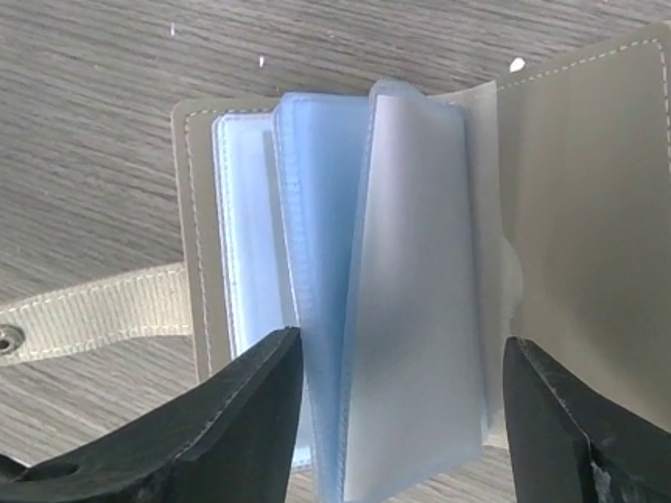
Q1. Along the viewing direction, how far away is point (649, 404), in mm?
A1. 140 mm

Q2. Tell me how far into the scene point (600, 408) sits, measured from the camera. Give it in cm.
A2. 9.5 cm

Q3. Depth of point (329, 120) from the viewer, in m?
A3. 0.141 m

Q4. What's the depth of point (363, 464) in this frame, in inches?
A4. 5.7 in

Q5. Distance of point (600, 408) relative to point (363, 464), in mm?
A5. 63 mm

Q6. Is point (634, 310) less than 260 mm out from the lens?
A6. Yes

